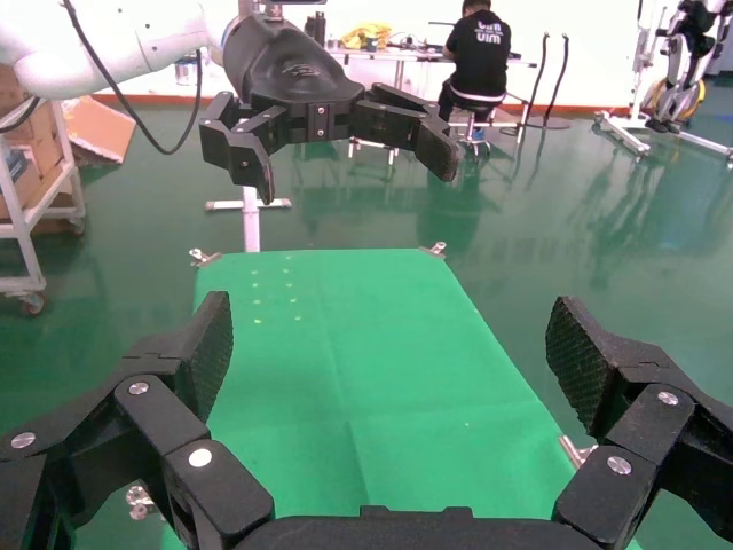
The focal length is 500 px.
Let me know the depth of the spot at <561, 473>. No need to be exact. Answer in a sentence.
In this image, the depth of the spot at <561, 473> is roughly 29 in.

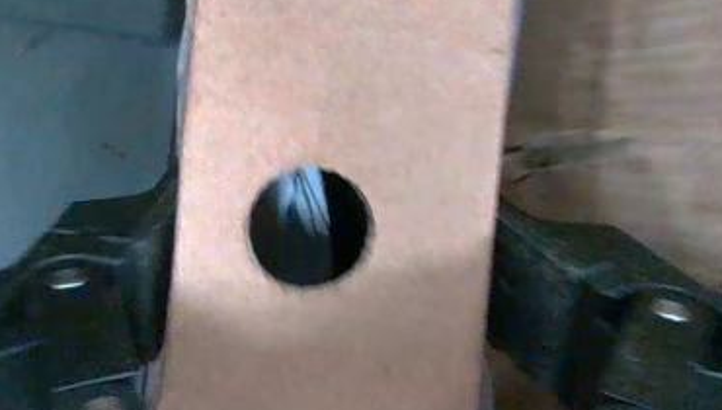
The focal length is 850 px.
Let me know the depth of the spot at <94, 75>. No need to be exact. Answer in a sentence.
In this image, the depth of the spot at <94, 75> is roughly 12 in.

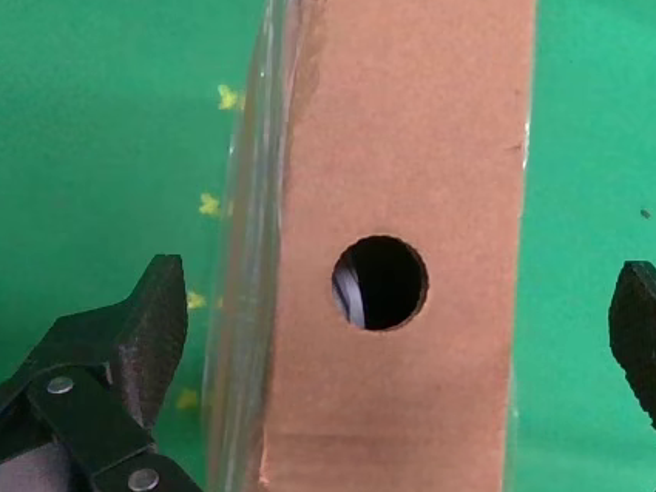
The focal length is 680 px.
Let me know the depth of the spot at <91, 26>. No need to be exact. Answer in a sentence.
In this image, the depth of the spot at <91, 26> is roughly 13 in.

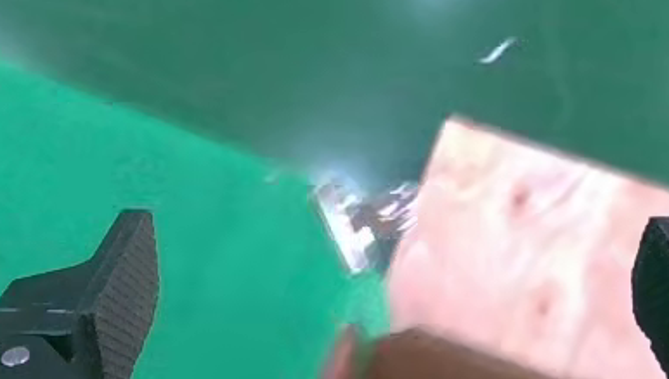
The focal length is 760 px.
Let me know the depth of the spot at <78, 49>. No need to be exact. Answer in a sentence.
In this image, the depth of the spot at <78, 49> is roughly 24 in.

